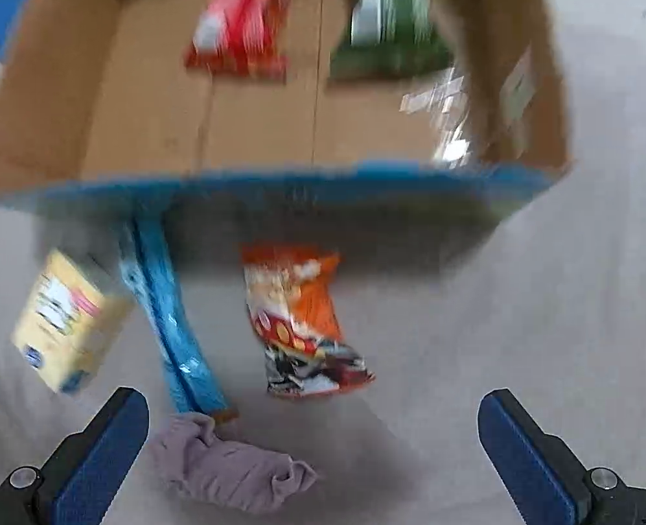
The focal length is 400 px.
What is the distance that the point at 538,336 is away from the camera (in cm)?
20.3

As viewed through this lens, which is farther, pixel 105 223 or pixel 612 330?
pixel 105 223

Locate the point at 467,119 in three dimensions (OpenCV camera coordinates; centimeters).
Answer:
(8.6, -8.5, 21.6)

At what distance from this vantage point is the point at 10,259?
0.258 metres

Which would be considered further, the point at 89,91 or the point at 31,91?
the point at 89,91

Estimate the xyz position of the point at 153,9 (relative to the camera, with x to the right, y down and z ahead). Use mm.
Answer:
(-141, -215, 265)

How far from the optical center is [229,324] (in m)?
0.227

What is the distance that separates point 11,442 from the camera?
0.783ft

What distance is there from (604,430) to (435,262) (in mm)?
160

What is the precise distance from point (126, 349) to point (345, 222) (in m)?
0.161

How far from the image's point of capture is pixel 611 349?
19.6cm

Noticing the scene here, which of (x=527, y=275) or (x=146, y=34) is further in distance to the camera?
(x=146, y=34)

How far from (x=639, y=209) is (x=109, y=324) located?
35.8cm

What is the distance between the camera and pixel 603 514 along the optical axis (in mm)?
48

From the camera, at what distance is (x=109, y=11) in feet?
0.867

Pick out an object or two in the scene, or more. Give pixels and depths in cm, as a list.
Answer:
- crumpled lilac cloth [231, 466]: 21.5 cm
- green packet [390, 19]: 21.2 cm
- orange snack bag [299, 321]: 21.6 cm
- grey cloth [542, 324]: 20.3 cm
- long blue packet [173, 311]: 22.7 cm
- open cardboard box [56, 116]: 23.6 cm

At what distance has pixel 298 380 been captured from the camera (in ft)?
0.710

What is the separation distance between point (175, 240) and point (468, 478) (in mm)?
229
